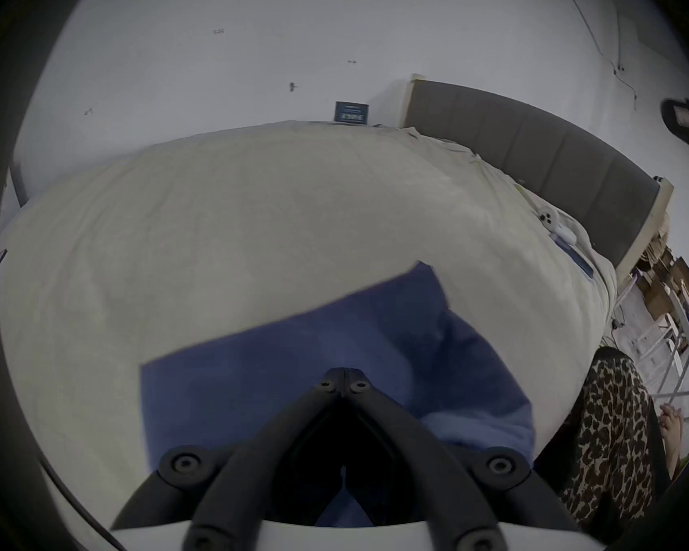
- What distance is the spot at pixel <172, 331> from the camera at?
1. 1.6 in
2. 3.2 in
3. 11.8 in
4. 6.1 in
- 4.
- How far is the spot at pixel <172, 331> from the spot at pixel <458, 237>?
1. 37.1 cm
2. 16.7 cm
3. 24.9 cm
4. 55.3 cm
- 1.
